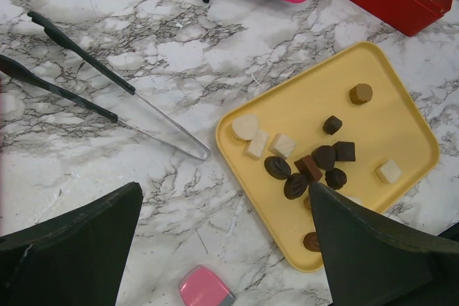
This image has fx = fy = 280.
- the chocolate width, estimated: 1.2 in
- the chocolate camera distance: 14.2 in
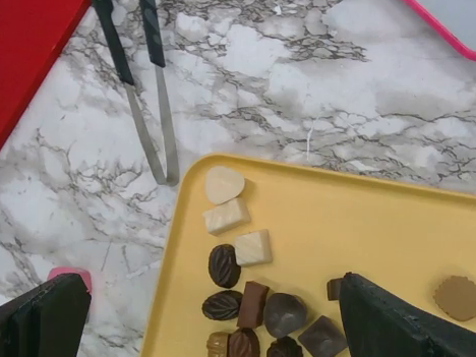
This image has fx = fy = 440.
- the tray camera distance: 12.4 in
